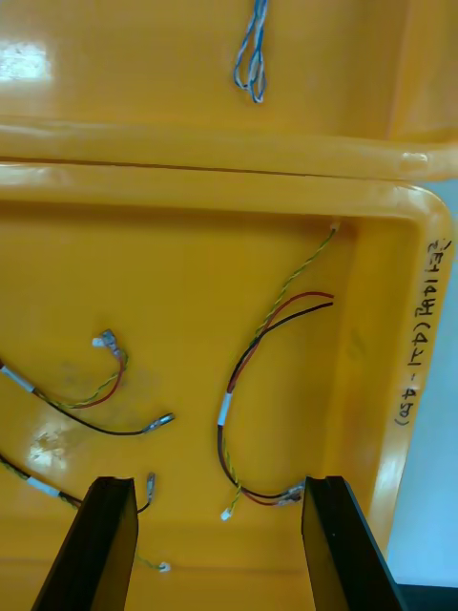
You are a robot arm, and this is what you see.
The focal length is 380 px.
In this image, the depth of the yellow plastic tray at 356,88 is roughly 19.8 centimeters.
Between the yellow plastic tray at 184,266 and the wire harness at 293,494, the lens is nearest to the yellow plastic tray.
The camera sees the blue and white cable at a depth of 19.8 centimeters.
